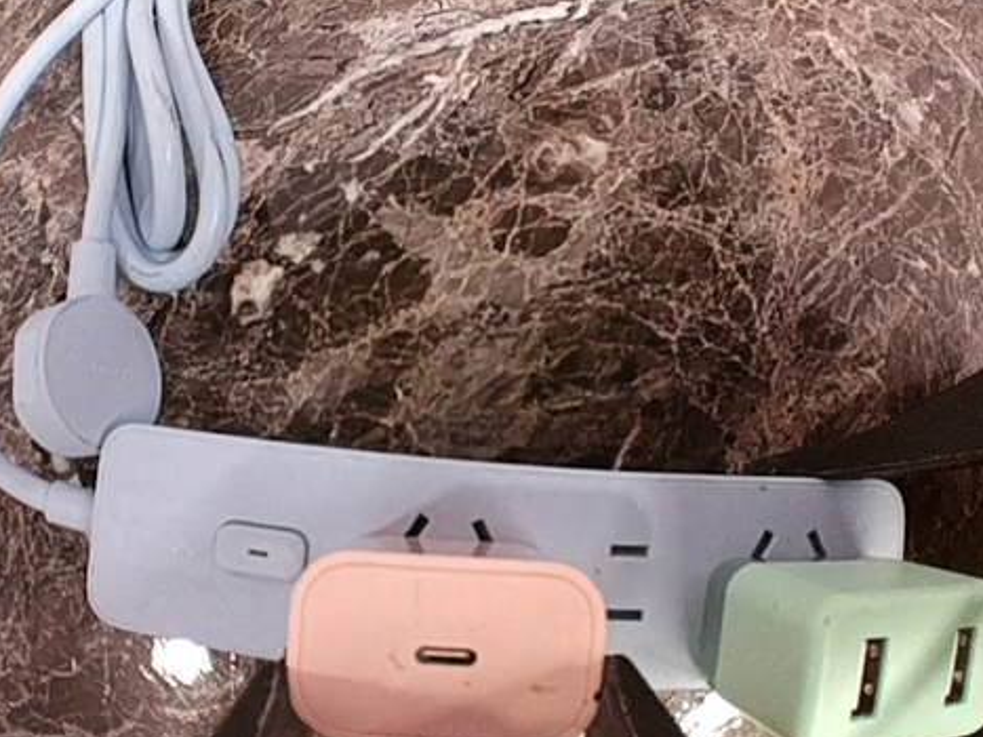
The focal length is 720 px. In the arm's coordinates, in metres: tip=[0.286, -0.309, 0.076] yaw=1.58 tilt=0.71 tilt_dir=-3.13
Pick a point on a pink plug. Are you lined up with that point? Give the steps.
Pink plug: pixel (443, 647)
Where the gripper would land if lowered vertically: (451, 697)
Offset right in the image ≈ -0.001 m
Offset up in the image ≈ 0.009 m
Image right, in the arm's axes = (cos(yaw), sin(yaw)) = (cos(1.58), sin(1.58)) = (-0.009, 1.000)
Image up, in the arm's axes = (-sin(yaw), cos(yaw)) = (-1.000, -0.009)
Move = offset right × image right + offset up × image up = -0.001 × (-0.009, 1.000) + 0.009 × (-1.000, -0.009) = (-0.009, -0.001) m
Goal = tip + move = (0.286, -0.309) + (-0.009, -0.001) = (0.277, -0.310) m
Length of the move = √((-0.009)² + (-0.001)²) = 0.009 m
Lined up (within 0.02 m)? 0.009 < 0.02, so yes
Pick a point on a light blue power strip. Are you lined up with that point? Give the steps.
Light blue power strip: pixel (203, 512)
Where the gripper would land if lowered vertically: (451, 697)
Offset right in the image ≈ -0.048 m
Offset up in the image ≈ 0.027 m
Image right, in the arm's axes = (cos(yaw), sin(yaw)) = (cos(1.58), sin(1.58)) = (-0.009, 1.000)
Image up, in the arm's axes = (-sin(yaw), cos(yaw)) = (-1.000, -0.009)
Move = offset right × image right + offset up × image up = -0.048 × (-0.009, 1.000) + 0.027 × (-1.000, -0.009) = (-0.027, -0.048) m
Goal = tip + move = (0.286, -0.309) + (-0.027, -0.048) = (0.259, -0.357) m
Length of the move = √((-0.027)² + (-0.048)²) = 0.055 m
Lined up (within 0.02 m)? 0.055 ≥ 0.02, so no
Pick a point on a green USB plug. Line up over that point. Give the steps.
Green USB plug: pixel (851, 647)
Where the gripper would land if lowered vertically: (451, 697)
Offset right in the image ≈ 0.056 m
Offset up in the image ≈ 0.003 m
Image right, in the arm's axes = (cos(yaw), sin(yaw)) = (cos(1.58), sin(1.58)) = (-0.009, 1.000)
Image up, in the arm's axes = (-sin(yaw), cos(yaw)) = (-1.000, -0.009)
Move = offset right × image right + offset up × image up = 0.056 × (-0.009, 1.000) + 0.003 × (-1.000, -0.009) = (-0.004, 0.056) m
Goal = tip + move = (0.286, -0.309) + (-0.004, 0.056) = (0.282, -0.253) m
Length of the move = √((-0.004)² + 0.056²) = 0.056 m
Lined up before the move (within 0.02 m)? 0.056 ≥ 0.02, so no
